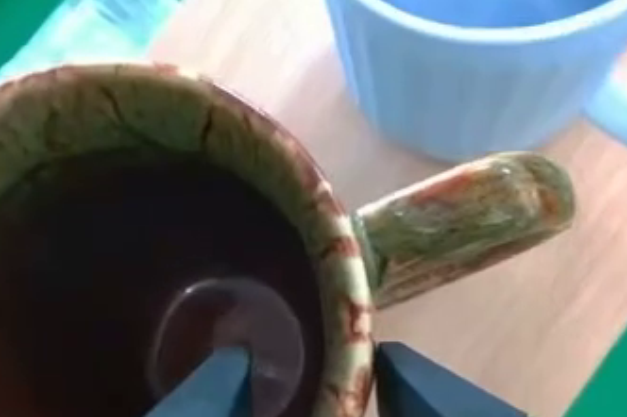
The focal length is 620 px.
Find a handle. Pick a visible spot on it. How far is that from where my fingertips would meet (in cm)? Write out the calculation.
Where the fingertips would meet: at (332, 371), depth ≈ 10.9 cm
Handle: at (463, 208), depth ≈ 12.0 cm
Ahead = object depth - fingertip depth = 12.0 - 10.9 = 1.1 cm
Right of the fingertips ≈ 2.7 cm
Down from the fingertips ≈ -3.0 cm
Total distance = √(ahead² + right² + down²) = √(1.1² + 2.7² + (-3.0)²) = 4.2 cm
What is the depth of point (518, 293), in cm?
18.9
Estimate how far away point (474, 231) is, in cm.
12.0
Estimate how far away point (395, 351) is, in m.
0.10
